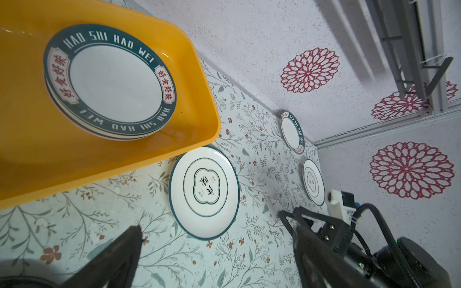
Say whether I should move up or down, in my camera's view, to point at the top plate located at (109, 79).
Nudge it up.
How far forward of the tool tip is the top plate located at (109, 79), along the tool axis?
0.210 m.
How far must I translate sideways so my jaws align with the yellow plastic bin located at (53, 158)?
Approximately 0.218 m to the left.
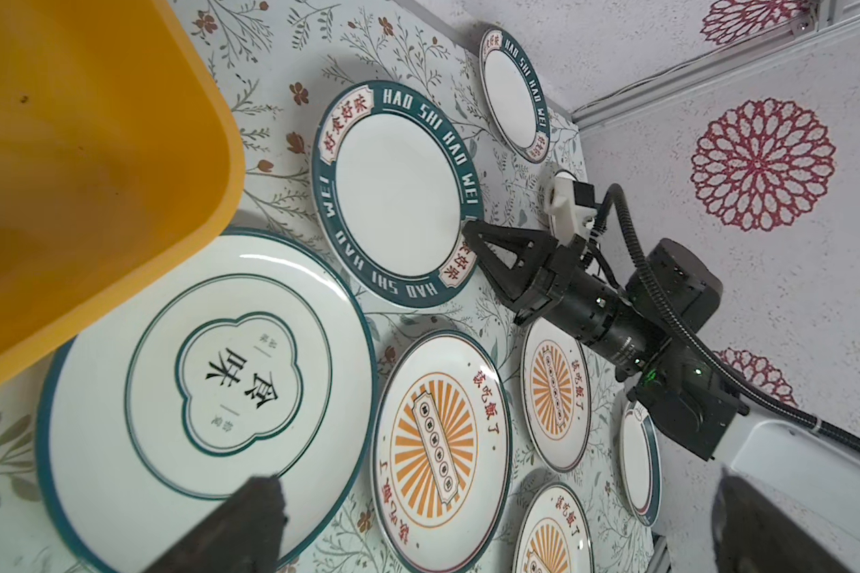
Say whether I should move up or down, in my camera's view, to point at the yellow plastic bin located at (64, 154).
Nudge it up.
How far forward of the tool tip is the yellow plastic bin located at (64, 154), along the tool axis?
0.158 m.
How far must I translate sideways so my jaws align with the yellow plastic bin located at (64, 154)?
Approximately 0.207 m to the left.
